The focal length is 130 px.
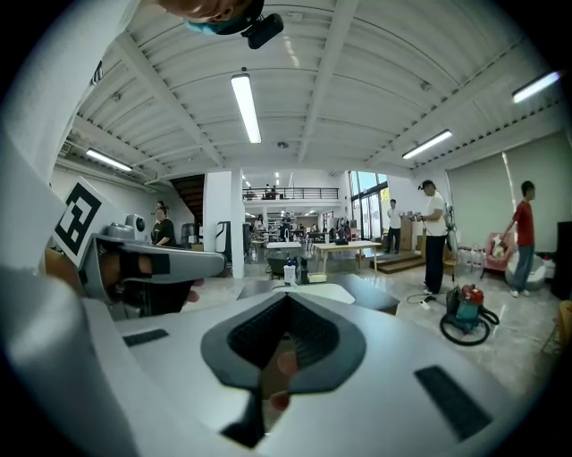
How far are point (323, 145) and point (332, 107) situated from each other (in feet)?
3.336

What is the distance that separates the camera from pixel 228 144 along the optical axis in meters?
2.263

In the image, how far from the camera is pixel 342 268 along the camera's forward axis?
114.85 inches

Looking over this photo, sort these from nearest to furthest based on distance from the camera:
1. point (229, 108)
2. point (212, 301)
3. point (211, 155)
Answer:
point (229, 108)
point (212, 301)
point (211, 155)

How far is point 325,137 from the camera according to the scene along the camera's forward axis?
85.20 inches

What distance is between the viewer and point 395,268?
2500 mm

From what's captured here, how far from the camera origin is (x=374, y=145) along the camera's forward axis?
2270 mm

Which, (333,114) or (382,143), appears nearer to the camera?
(333,114)

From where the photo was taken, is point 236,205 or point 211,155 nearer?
point 211,155

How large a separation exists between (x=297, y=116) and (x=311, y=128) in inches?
11.43

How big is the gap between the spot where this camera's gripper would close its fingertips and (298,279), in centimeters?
85.2

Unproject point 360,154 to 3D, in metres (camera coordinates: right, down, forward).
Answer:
(1.762, -1.720, 2.720)

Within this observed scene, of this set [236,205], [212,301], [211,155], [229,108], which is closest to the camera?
[229,108]

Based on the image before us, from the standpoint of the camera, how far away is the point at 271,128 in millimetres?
1967

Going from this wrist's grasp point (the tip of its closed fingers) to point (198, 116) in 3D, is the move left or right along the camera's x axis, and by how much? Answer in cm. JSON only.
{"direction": "left", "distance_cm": 127.4}

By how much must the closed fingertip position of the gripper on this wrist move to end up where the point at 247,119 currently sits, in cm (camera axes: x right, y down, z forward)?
(-48.0, -141.7, 128.3)

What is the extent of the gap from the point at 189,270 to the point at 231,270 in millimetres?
3189

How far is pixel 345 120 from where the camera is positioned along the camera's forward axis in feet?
5.545

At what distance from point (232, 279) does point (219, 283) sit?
31.6 centimetres

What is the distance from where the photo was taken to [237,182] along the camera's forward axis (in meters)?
2.864

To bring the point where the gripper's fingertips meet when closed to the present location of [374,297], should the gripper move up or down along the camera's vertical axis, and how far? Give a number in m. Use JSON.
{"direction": "down", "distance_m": 0.304}

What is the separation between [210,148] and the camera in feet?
7.051

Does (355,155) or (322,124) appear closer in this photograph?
(322,124)

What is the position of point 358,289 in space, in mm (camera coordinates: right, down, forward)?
(424, 362, 688)

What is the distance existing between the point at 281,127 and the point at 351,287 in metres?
2.415

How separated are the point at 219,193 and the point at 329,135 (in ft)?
9.676

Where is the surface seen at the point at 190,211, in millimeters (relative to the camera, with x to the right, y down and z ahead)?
(-3296, -572, 4097)
